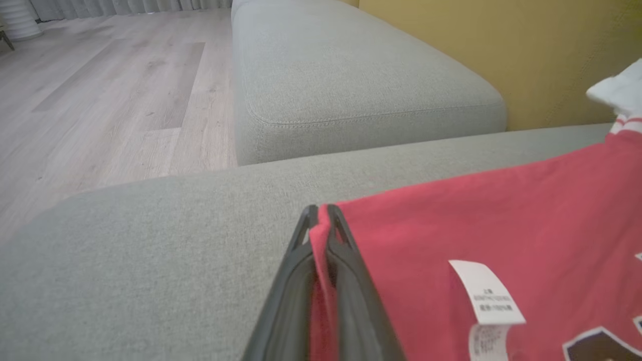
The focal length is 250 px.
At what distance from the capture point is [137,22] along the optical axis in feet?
7.446

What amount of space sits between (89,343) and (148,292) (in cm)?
4.0

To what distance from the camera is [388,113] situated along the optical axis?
42.9cm

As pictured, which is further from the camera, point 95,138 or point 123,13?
point 123,13

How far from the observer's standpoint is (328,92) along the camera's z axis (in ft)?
1.409

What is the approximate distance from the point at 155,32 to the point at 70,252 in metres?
2.574

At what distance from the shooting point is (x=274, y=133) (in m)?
0.400

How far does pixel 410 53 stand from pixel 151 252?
2.084 feet

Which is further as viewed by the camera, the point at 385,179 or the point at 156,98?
the point at 156,98

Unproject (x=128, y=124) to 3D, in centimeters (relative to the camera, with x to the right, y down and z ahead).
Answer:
(-79.4, -27.4, 98.3)

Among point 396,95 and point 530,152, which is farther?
point 396,95

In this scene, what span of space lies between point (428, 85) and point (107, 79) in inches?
65.65

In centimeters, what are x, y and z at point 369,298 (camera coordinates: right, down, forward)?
(1.3, 2.8, 6.4)

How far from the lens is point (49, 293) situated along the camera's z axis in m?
0.161

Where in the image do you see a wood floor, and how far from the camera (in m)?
[100,100], 1.134 m

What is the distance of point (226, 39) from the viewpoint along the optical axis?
187.4cm

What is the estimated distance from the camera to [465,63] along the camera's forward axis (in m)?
0.638

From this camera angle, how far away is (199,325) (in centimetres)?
14.6
